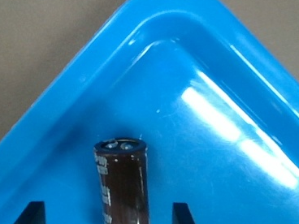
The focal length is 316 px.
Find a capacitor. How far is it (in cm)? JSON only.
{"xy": [123, 197], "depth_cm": 16.2}
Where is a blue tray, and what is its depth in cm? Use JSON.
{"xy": [255, 113], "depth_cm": 18.6}
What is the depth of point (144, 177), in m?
0.167
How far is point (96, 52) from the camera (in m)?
0.148
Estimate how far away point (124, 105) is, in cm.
18.3
